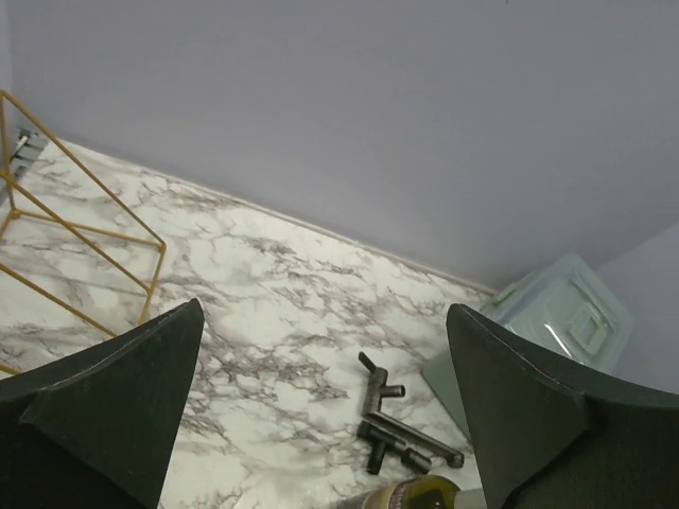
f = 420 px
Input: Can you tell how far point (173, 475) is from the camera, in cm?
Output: 49.0 centimeters
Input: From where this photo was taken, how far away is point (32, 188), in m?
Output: 0.603 meters
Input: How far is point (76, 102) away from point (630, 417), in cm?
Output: 78.2 centimeters
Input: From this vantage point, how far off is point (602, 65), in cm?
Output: 60.2 centimeters
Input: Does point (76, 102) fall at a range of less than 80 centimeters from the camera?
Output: yes
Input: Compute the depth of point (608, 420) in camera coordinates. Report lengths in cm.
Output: 6.0 centimeters
